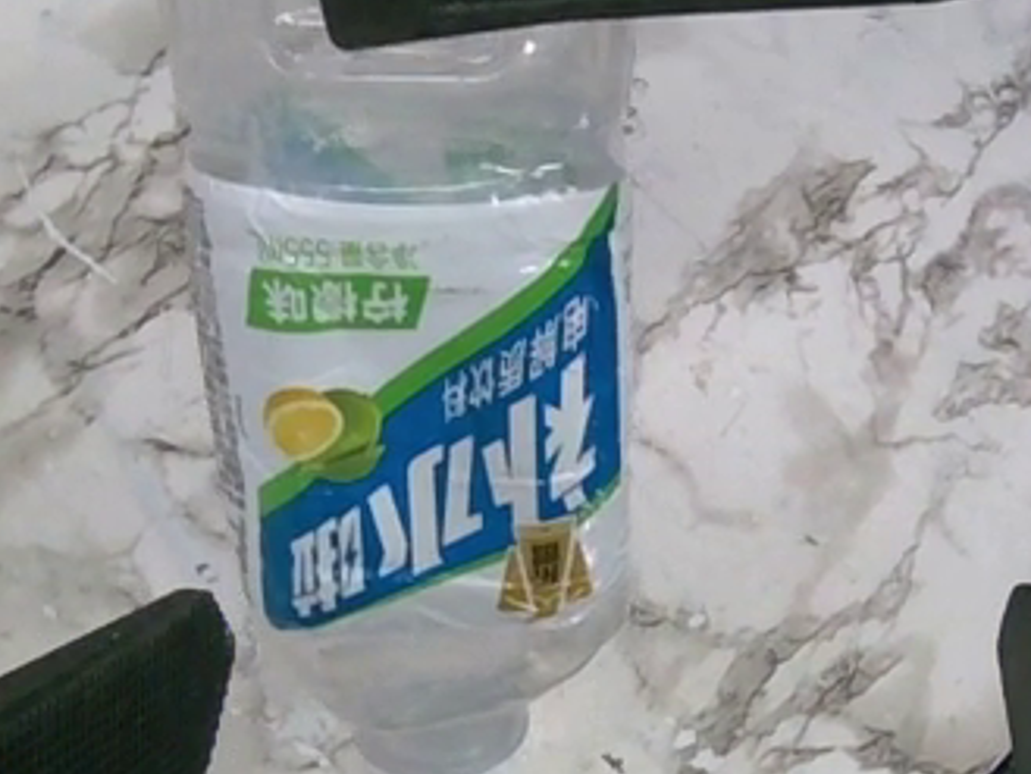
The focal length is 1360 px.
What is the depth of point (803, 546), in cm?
47.0
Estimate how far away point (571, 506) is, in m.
0.20
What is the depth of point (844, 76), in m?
0.53
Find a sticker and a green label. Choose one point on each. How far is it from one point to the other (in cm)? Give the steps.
Sticker: pixel (418, 349), depth ≈ 19.0 cm
Green label: pixel (299, 302), depth ≈ 18.5 cm
Offset across the image ≈ 1.7 cm
Depth offset = 19.0 − 18.5 = 0.5 cm
Distance = √(offset across the image² + depth offset²) = √(1.7² + 0.5²) = 1.8 cm
